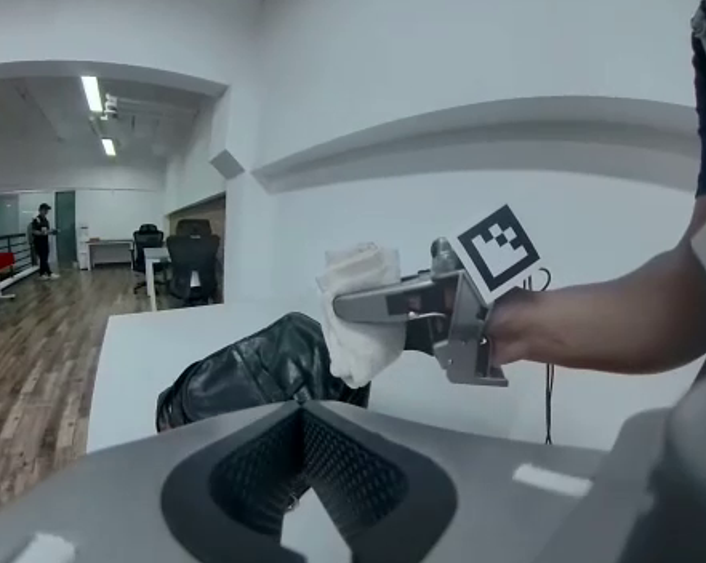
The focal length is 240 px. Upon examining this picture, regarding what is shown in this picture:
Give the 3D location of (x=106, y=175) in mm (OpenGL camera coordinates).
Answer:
(-5117, 2418, -3275)

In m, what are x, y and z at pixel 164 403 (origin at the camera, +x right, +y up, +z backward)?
(-0.286, -0.195, -0.277)

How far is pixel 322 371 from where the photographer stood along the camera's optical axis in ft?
1.146

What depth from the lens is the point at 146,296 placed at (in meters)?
2.697

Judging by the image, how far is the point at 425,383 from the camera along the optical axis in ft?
1.803

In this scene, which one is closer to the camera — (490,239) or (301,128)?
(490,239)

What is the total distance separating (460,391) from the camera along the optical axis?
1.737 ft

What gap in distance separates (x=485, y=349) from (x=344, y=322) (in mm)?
137

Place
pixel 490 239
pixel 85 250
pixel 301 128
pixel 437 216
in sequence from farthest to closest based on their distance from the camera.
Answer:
pixel 85 250 → pixel 301 128 → pixel 437 216 → pixel 490 239

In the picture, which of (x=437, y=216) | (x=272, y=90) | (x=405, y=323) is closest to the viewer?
(x=405, y=323)

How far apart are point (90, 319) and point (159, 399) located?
9.574ft

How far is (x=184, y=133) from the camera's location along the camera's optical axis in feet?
10.706

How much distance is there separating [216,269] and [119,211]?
4.123 m

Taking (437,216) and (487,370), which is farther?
(437,216)

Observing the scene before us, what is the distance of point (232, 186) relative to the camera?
1.624m

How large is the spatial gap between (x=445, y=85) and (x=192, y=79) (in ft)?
5.395

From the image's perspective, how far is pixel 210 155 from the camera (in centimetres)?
154.8

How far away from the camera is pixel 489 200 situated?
0.750 meters

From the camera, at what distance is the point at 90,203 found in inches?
123.11

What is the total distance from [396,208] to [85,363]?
2354mm

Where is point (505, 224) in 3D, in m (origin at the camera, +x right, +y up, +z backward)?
(0.119, 0.044, -0.179)

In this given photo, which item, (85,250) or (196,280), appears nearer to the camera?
(196,280)

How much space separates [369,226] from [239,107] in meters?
1.293
